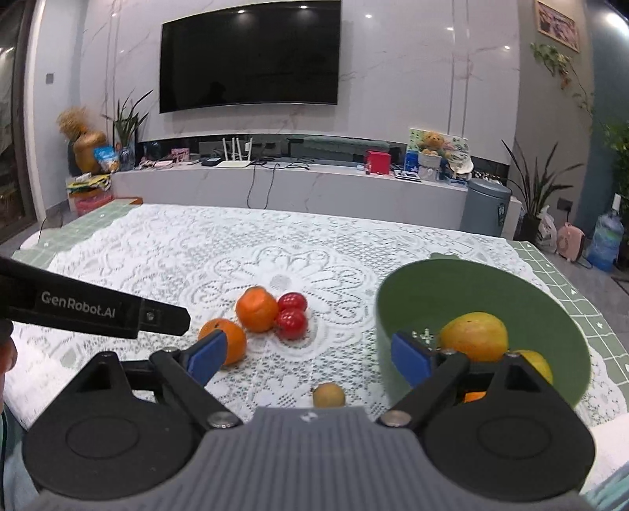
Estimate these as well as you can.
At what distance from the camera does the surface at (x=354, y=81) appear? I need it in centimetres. 150.6 centimetres
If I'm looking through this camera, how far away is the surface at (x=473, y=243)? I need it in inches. 20.7 inches
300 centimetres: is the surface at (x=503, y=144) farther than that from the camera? No
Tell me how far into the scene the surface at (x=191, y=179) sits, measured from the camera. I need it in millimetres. 1678 millimetres
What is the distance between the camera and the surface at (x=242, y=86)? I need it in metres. 1.525 metres
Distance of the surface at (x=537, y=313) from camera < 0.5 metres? Yes
